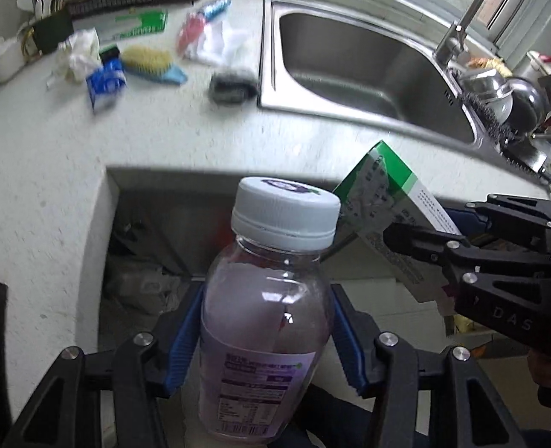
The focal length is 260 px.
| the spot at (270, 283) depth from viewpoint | 3.5 in |
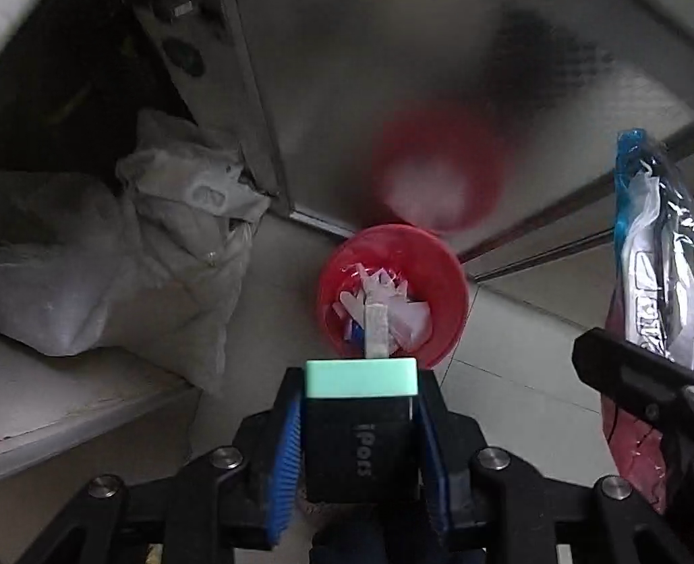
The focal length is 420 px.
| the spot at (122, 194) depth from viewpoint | 17.1 in |
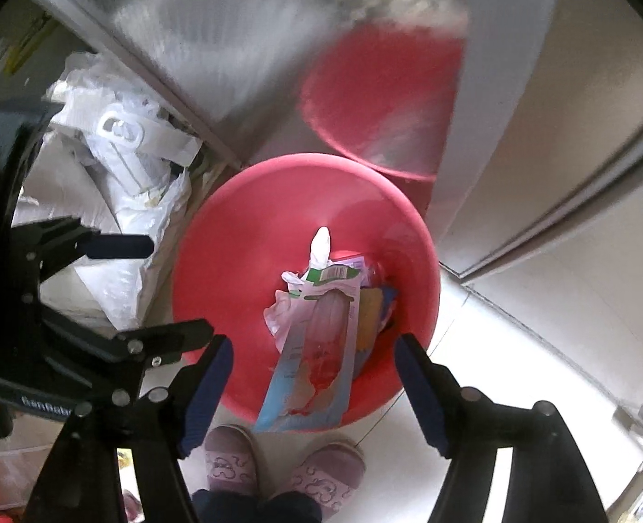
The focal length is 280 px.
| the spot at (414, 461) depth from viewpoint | 14.3 in |
